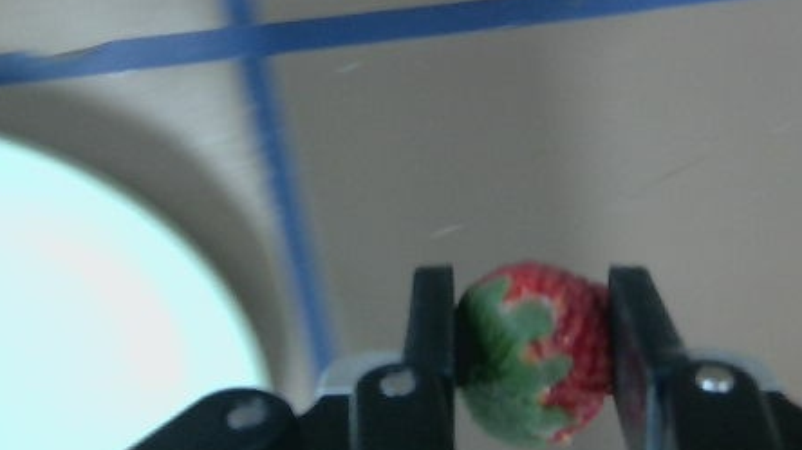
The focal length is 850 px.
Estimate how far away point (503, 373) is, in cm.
14.1
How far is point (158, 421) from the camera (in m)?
0.287
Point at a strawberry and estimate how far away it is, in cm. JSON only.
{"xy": [533, 318], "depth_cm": 14.2}
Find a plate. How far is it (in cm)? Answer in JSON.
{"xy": [55, 322], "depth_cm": 27.1}
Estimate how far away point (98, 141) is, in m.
0.257
